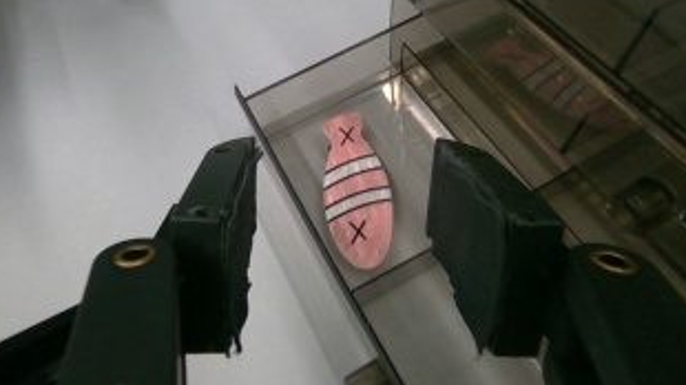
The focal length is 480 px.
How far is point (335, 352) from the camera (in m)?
0.148
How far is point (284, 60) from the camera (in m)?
0.219
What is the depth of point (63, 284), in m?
0.172
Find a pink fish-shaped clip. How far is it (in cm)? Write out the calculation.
Pixel: (357, 189)
Opposite edges: (324, 191), (390, 191)
Size in pixels = 390 - 324 = 66 px
Physical size ~ 2.3 cm
Depth = focal length * physical size / size in pixels = 480 * 2.3 / 66 = 16.7 cm
